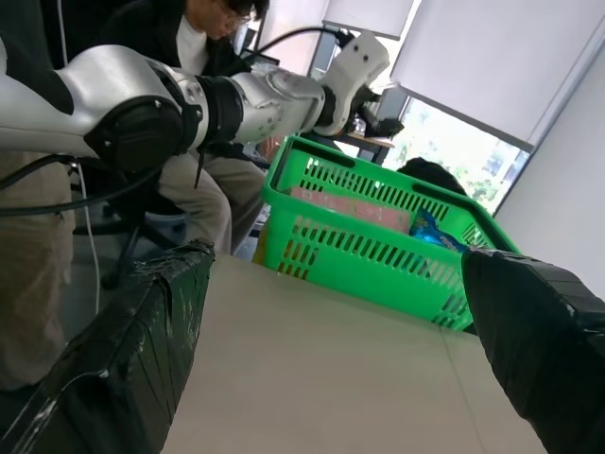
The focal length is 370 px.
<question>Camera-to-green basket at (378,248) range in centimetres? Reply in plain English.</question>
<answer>Maybe 44.7 centimeters.</answer>
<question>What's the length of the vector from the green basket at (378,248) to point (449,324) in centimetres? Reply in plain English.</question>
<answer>Best guess: 14.7 centimeters.</answer>
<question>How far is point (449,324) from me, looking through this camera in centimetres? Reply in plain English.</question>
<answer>The camera is 48.1 centimeters from point (449,324).</answer>
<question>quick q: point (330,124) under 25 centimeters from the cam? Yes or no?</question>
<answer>No</answer>
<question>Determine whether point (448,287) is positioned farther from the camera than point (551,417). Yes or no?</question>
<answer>Yes</answer>
